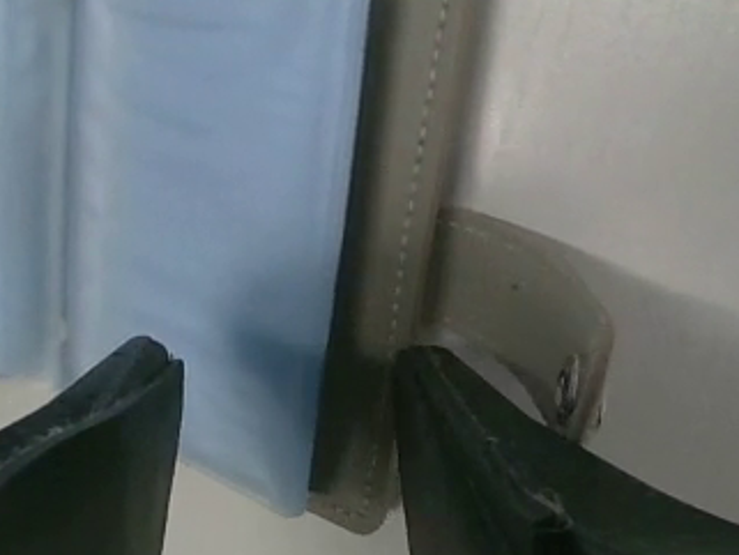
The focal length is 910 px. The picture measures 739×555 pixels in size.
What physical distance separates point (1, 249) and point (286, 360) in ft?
0.23

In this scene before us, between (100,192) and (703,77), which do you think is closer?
(703,77)

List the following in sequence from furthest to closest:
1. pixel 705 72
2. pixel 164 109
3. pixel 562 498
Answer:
pixel 164 109
pixel 705 72
pixel 562 498

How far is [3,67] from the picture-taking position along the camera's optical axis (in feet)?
0.56

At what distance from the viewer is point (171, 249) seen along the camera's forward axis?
0.16 m

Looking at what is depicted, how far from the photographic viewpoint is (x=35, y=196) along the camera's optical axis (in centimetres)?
17.6

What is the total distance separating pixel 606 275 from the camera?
5.82 inches

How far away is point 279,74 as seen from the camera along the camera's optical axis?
147mm

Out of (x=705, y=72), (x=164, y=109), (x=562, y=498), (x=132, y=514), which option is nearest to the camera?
(x=562, y=498)

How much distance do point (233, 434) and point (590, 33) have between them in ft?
0.31

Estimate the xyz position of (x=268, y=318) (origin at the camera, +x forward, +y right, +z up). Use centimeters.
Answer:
(15.9, -1.8, -0.7)

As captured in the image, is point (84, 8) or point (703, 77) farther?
point (84, 8)

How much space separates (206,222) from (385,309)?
36 mm

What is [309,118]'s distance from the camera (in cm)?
14.7

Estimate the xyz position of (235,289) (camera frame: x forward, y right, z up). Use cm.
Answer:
(16.0, -2.4, -0.2)

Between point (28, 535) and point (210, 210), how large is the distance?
0.306 ft

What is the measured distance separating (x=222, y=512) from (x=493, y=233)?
3.58 inches

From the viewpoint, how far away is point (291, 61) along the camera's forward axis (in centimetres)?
14.6

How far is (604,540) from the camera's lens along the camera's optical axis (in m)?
0.07

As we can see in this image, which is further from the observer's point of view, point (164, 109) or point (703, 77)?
point (164, 109)

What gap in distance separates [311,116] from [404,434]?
0.05 metres

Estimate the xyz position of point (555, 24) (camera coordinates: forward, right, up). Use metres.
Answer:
(0.140, 0.029, 0.039)

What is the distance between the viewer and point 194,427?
0.568 feet
